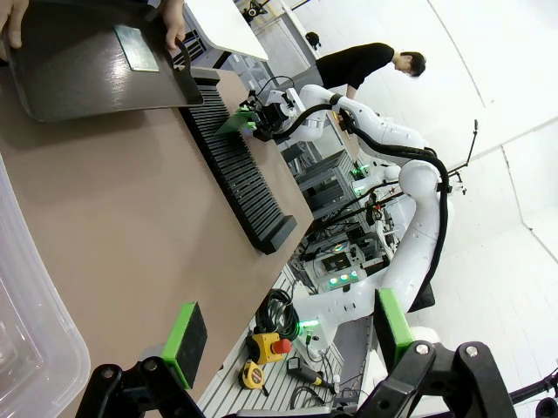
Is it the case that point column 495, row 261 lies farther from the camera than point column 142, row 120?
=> Yes
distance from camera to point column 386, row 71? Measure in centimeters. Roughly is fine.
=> 364 cm
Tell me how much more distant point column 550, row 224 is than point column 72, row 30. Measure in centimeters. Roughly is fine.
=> 279 cm
